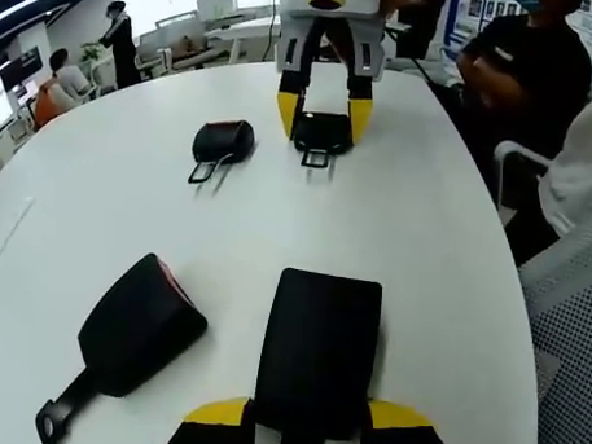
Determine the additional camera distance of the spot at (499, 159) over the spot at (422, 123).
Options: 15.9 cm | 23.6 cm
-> 23.6 cm
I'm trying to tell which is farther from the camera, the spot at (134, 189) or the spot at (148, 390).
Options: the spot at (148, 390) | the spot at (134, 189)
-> the spot at (134, 189)
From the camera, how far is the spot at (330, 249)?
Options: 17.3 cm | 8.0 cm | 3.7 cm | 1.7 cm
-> 17.3 cm
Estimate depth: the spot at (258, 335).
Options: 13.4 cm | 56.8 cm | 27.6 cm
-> 13.4 cm
